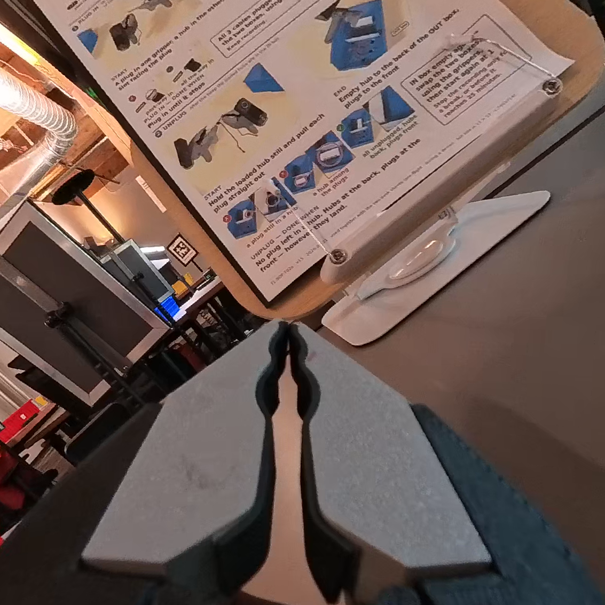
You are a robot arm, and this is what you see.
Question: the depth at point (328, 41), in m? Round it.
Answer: roughly 0.39m

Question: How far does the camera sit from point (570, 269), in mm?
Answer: roughly 294mm

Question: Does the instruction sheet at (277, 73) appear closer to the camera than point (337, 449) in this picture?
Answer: no

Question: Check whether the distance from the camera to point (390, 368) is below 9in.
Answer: no

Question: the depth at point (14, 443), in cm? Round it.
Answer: roughly 226cm

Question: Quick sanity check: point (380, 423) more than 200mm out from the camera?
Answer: no

